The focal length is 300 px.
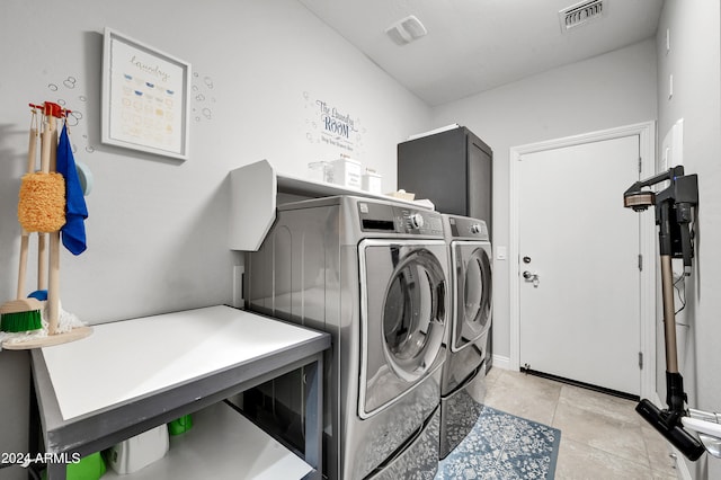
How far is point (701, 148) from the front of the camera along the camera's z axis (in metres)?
1.22

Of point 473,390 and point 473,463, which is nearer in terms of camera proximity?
point 473,463

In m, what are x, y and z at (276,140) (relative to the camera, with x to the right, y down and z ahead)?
(-0.52, -0.62, 1.85)

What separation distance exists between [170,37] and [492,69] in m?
2.62

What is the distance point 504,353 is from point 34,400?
331 cm

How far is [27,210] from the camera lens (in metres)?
0.88

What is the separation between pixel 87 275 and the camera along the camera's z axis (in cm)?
115

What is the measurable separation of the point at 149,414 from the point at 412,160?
272 centimetres

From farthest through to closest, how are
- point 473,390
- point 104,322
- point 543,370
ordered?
point 543,370 → point 473,390 → point 104,322

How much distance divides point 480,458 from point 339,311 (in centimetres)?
142

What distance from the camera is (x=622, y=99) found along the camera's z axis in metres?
2.50

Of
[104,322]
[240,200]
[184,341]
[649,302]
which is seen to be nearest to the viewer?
[184,341]

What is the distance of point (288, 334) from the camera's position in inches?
41.8

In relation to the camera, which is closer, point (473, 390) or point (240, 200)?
point (240, 200)

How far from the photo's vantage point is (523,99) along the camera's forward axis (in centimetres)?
295

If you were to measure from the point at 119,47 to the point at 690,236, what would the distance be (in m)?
2.47

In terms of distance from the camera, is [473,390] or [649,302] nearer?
[473,390]

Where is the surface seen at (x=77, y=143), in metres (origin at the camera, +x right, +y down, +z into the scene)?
(-1.07, -0.36, 1.13)

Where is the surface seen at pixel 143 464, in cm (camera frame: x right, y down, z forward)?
(-71, 73, 97)

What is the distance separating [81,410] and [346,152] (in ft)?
7.02

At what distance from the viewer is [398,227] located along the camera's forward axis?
1.28 meters

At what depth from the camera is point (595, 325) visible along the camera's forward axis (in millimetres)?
2592

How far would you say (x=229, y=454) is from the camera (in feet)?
3.46
